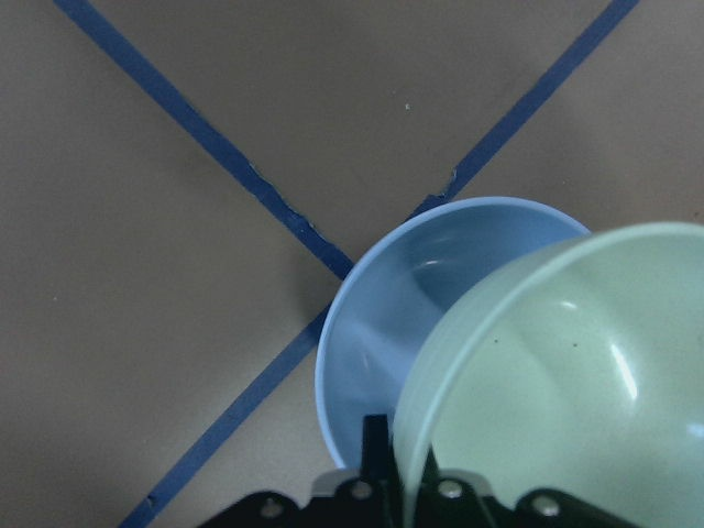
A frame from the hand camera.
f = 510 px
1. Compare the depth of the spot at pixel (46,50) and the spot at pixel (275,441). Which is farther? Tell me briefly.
the spot at pixel (275,441)
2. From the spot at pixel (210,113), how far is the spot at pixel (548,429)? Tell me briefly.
About 19.4 centimetres.
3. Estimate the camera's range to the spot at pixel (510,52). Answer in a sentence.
The spot at pixel (510,52) sits about 24.4 centimetres away.
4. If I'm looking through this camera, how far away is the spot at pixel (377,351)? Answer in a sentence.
It's 23.7 centimetres away.
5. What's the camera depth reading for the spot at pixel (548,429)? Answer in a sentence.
The spot at pixel (548,429) sits about 20.8 centimetres away.
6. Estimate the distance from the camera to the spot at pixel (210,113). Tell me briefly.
Roughly 22.2 centimetres from the viewpoint.
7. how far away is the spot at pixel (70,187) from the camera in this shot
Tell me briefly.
21.6 centimetres or so.
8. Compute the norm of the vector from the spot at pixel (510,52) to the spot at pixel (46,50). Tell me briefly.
Looks like 20.4 centimetres.
